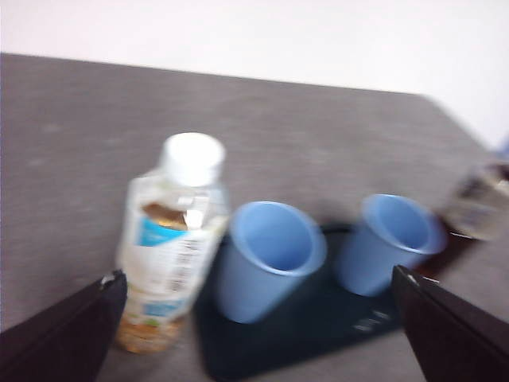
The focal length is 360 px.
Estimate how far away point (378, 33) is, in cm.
83.5
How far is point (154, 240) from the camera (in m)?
0.206
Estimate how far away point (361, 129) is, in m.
0.791
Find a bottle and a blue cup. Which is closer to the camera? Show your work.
Bottle: pixel (177, 211), depth ≈ 20.0 cm
Blue cup: pixel (276, 247), depth ≈ 37.3 cm
Compare the depths: 20.0 < 37.3
Closer to the camera: bottle
